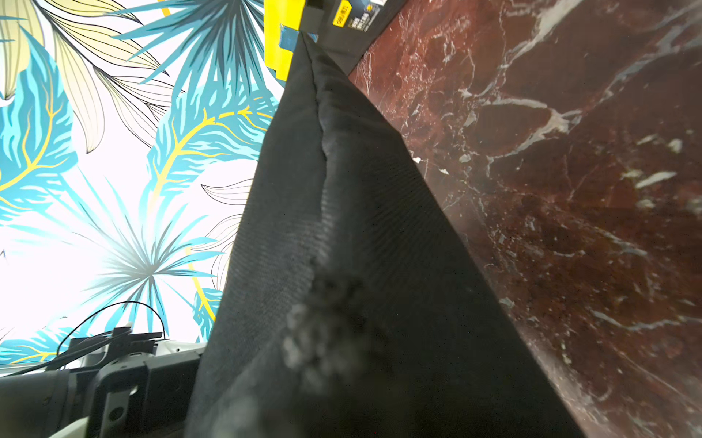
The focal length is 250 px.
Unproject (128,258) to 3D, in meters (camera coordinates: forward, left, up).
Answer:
(0.651, 0.572, -0.106)

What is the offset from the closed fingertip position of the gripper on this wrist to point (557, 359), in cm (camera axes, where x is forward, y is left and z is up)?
(5.3, -12.7, -3.0)

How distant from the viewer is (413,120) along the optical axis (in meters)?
0.30

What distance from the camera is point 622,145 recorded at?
12.4 centimetres

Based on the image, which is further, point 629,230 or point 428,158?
point 428,158

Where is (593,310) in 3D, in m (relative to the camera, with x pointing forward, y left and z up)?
(0.133, -0.135, -0.048)

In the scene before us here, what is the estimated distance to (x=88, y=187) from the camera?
1.932 ft

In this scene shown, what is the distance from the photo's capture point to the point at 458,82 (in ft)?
0.77

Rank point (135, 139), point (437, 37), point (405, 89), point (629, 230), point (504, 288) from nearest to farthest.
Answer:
point (629, 230) → point (504, 288) → point (437, 37) → point (405, 89) → point (135, 139)

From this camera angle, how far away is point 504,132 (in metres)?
0.19

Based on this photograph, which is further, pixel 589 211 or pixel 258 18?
pixel 258 18

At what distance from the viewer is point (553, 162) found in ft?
0.51

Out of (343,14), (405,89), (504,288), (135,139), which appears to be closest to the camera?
(504,288)

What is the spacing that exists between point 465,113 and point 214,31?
2.136 feet

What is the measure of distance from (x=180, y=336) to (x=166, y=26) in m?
0.77

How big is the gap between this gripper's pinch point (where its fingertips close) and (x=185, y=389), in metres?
0.12

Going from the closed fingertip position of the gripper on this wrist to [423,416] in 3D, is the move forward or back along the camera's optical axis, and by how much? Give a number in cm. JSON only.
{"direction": "back", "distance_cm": 4.7}

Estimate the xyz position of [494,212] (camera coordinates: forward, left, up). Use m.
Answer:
(0.192, -0.117, 0.002)

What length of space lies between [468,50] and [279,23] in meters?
0.29

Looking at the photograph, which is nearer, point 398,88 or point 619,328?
point 619,328

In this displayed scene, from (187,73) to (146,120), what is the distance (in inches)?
5.70

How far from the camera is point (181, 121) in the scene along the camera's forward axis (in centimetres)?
61.4

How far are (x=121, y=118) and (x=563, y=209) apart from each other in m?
0.81

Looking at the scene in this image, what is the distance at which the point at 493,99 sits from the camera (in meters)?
0.20

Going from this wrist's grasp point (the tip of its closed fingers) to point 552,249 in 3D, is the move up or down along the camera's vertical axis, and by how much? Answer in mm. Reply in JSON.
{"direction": "up", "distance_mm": 31}

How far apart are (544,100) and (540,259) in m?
0.10

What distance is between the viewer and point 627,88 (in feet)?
0.40
